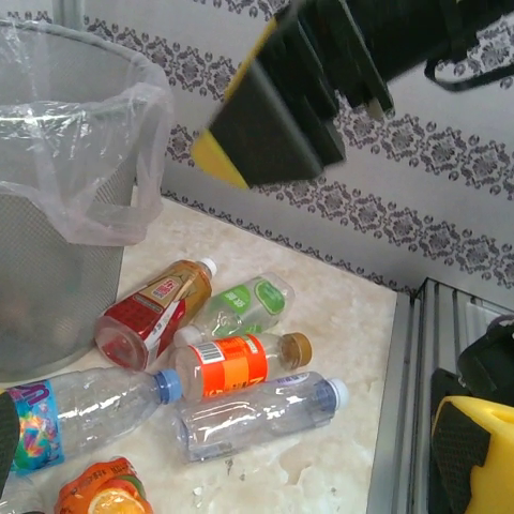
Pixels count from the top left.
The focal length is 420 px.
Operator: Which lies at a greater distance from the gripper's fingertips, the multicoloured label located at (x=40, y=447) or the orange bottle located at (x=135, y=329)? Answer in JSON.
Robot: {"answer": "orange bottle"}
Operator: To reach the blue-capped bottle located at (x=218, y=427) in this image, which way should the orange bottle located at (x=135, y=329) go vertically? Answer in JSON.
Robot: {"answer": "down"}
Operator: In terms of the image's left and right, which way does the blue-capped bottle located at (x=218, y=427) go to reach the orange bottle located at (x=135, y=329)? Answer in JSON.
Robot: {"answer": "left"}
